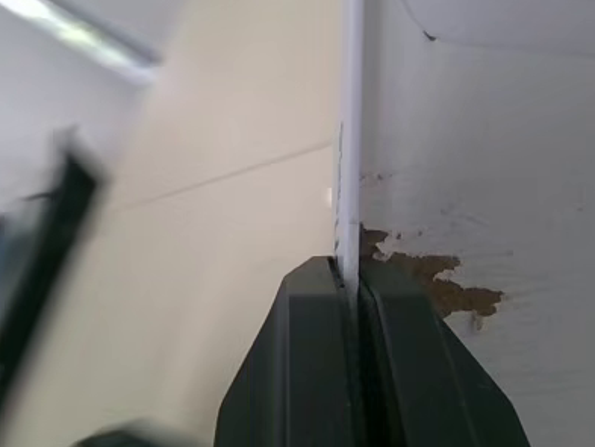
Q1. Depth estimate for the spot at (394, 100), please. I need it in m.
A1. 0.110 metres.

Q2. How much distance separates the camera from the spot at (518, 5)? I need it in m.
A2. 0.116 metres.

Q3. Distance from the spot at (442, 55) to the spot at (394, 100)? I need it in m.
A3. 0.013 metres.

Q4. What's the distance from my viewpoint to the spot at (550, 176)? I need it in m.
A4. 0.109 metres.

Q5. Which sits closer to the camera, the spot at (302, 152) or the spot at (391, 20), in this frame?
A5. The spot at (391, 20).

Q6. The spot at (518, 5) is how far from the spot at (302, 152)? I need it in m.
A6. 0.283 metres.

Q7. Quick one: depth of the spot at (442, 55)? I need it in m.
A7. 0.111 metres.

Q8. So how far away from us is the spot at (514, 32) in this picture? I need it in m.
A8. 0.114 metres.

